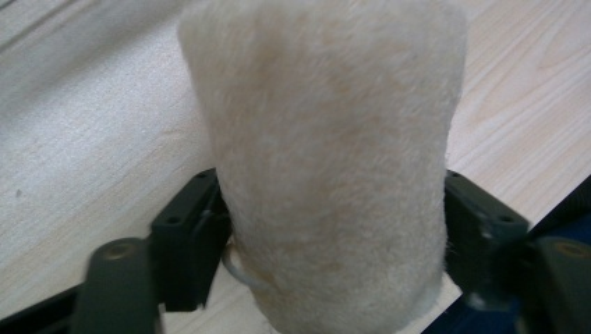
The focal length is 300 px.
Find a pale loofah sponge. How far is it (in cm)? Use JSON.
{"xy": [326, 75], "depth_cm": 5.1}
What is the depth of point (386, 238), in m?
0.063
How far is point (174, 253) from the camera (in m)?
0.067
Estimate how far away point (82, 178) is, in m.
0.098
